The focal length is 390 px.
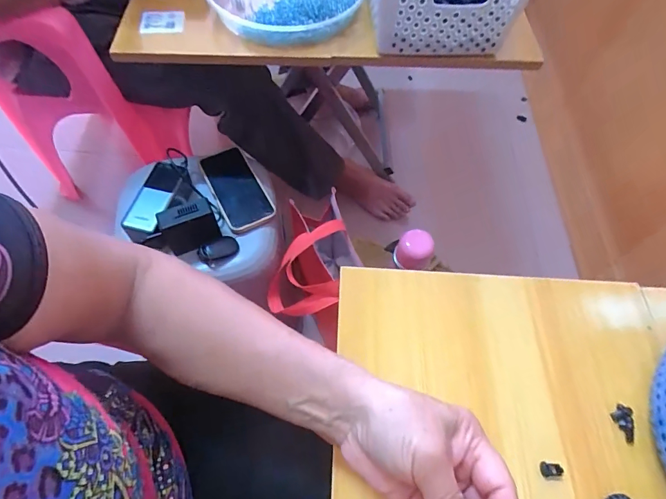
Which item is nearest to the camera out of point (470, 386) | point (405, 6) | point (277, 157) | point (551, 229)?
point (470, 386)

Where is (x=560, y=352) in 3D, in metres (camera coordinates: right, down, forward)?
(0.203, 0.091, 0.348)

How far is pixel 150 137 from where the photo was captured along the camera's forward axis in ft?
2.51

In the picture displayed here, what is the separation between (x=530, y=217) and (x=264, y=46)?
112.6 cm

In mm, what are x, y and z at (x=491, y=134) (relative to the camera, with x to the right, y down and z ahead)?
(515, -377, 1275)

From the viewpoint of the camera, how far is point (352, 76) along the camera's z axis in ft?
3.66

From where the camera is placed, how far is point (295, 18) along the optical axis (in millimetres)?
513

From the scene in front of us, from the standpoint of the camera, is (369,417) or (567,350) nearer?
(369,417)

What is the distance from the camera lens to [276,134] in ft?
2.65

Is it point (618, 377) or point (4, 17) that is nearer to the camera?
point (618, 377)

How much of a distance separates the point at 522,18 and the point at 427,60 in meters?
0.12

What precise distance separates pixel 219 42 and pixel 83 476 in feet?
1.76

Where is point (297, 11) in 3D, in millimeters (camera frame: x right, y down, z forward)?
(-47, -312, 513)

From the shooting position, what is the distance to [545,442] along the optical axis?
0.32 m

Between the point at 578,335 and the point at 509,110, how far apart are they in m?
1.06

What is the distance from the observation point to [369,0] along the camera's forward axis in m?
0.53

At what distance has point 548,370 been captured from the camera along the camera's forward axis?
0.34m

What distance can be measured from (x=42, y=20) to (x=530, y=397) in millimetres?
754

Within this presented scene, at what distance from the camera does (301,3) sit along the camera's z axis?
20.51 inches

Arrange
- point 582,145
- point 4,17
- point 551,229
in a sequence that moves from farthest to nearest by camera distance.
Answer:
point 551,229 > point 582,145 > point 4,17

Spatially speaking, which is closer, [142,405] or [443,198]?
[142,405]

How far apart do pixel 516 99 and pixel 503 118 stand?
2.52 inches

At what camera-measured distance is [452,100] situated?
1226 millimetres
